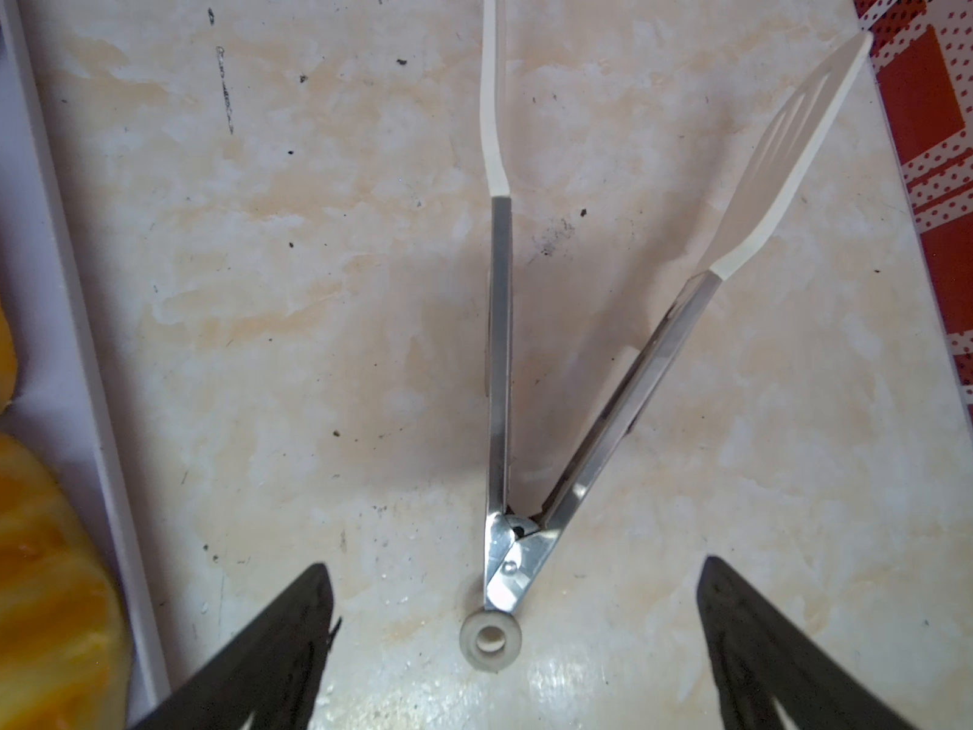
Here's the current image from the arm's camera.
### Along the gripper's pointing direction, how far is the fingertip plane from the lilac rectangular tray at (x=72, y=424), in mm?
about 67 mm

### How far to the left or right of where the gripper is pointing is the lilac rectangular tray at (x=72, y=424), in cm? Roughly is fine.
16 cm left

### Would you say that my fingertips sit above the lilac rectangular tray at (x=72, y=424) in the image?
no

